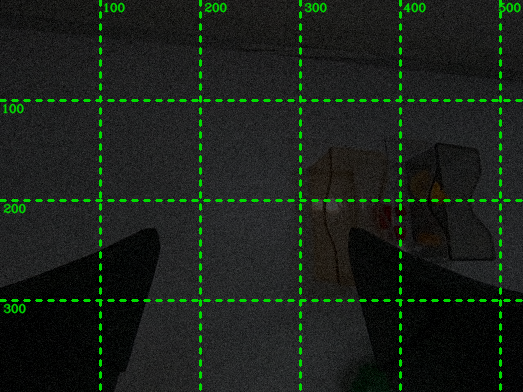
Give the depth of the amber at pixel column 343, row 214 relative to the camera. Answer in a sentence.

The camera is separated from the amber at pixel column 343, row 214 by 44 cm.

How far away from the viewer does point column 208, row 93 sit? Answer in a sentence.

From where the picture was taken, point column 208, row 93 is about 42 cm away.

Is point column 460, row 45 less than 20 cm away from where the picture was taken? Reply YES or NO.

NO

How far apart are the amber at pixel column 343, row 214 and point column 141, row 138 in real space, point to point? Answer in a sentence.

distance from the amber at pixel column 343, row 214 to point column 141, row 138 is roughly 28 cm

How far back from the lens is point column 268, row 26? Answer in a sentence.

From where the picture was taken, point column 268, row 26 is about 46 cm away.

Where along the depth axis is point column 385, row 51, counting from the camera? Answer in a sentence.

The distance between the lens and point column 385, row 51 is 55 cm.

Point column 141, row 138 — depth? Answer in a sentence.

The distance between the camera and point column 141, row 138 comes out to 38 cm.

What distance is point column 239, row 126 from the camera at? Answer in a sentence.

The distance between the lens and point column 239, row 126 is 42 cm.

